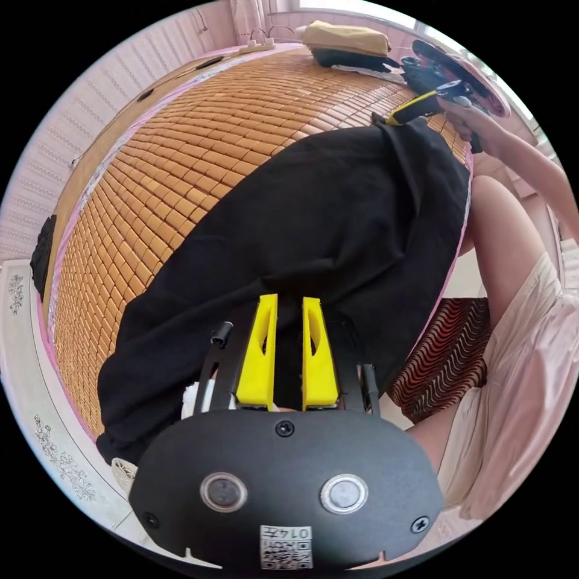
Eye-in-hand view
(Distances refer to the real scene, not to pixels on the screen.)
straight-line distance point <345, 427> to point <239, 149> ... 35.9 cm
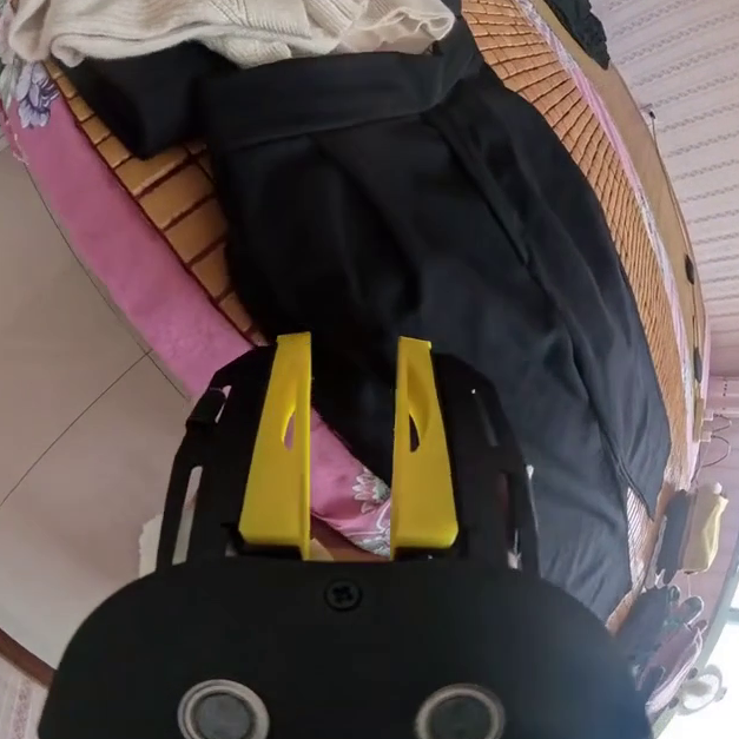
straight-line distance point <437, 434> to point <374, 35> ... 27.2 cm
